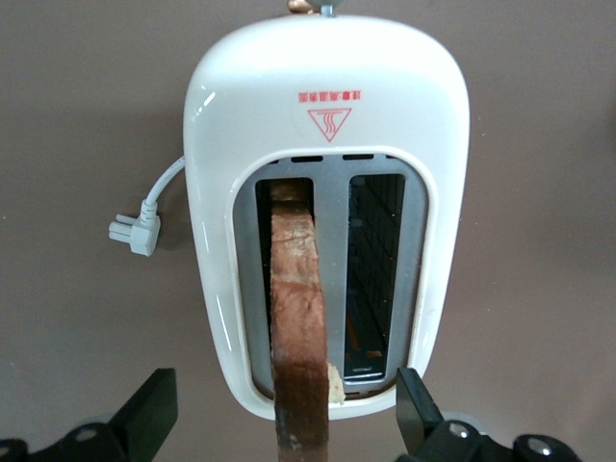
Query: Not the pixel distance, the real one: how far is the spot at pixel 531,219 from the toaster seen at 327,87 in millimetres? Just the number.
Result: 317
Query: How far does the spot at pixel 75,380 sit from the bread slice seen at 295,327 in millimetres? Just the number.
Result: 401
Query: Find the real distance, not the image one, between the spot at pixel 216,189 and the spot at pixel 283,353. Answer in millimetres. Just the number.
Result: 74
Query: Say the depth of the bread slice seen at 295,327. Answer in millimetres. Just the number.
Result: 125
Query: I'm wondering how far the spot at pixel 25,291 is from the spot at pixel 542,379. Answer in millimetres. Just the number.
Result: 604
